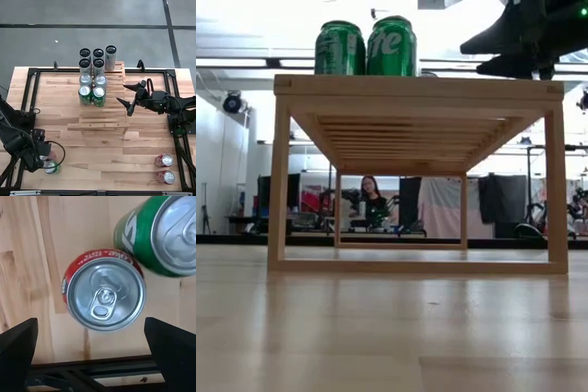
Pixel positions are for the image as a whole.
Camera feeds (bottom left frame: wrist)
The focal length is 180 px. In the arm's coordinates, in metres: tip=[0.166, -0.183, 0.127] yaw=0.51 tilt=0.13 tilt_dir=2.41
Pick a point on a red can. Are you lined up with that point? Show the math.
Red can: pixel (105, 294)
Going straight down, the gripper lands at: (92, 317)
Gap right in the picture ≈ 0.008 m
Gap up in the picture ≈ 0.017 m
Picture right, in the arm's axes = (cos(yaw), sin(yaw)) = (cos(0.51), sin(0.51)) = (0.873, 0.488)
Picture up, in the arm's axes = (-sin(yaw), cos(yaw)) = (-0.488, 0.873)
Move = gap right · picture right + gap up · picture up = 0.008 · (0.873, 0.488) + 0.017 · (-0.488, 0.873) = (-0.001, 0.019) m
Goal = tip + move = (0.166, -0.183) + (-0.001, 0.019) = (0.165, -0.164) m
Length of the move = √((-0.001)² + 0.019²) = 0.019 m
Lined up (within 0.02 m)? 0.019 < 0.02, so yes
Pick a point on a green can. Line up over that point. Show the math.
Green can: pixel (184, 231)
Going straight down, the gripper lands at: (92, 317)
Gap right in the picture ≈ 0.056 m
Gap up in the picture ≈ 0.058 m
Picture right, in the arm's axes = (cos(yaw), sin(yaw)) = (cos(0.51), sin(0.51)) = (0.873, 0.488)
Picture up, in the arm's axes = (-sin(yaw), cos(yaw)) = (-0.488, 0.873)
Move = gap right · picture right + gap up · picture up = 0.056 · (0.873, 0.488) + 0.058 · (-0.488, 0.873) = (0.021, 0.078) m
Goal = tip + move = (0.166, -0.183) + (0.021, 0.078) = (0.187, -0.105) m
Length of the move = √(0.021² + 0.078²) = 0.081 m
Lined up before the move (within 0.02 m)? 0.081 ≥ 0.02, so no
